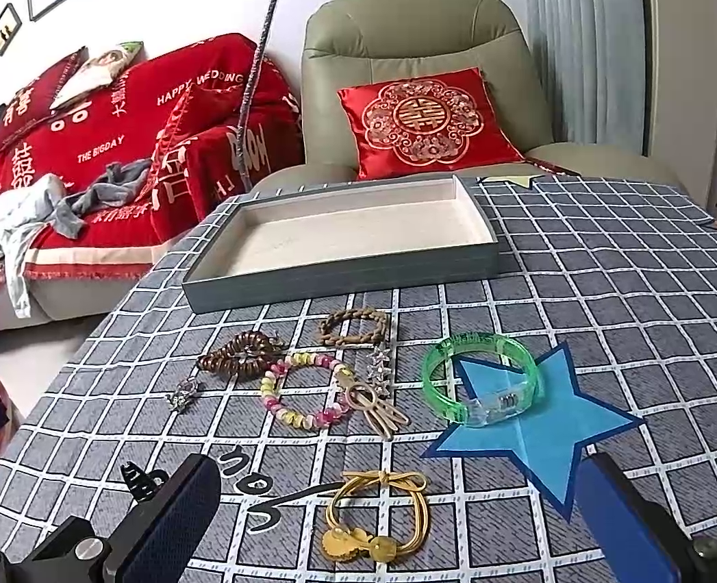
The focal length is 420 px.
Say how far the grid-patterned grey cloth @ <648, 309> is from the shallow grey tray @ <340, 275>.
~26.7 centimetres

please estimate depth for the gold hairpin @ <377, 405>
~24.9 centimetres

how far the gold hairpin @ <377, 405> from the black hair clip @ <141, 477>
~14.9 centimetres

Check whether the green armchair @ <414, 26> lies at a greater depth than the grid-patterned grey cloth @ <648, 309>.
yes

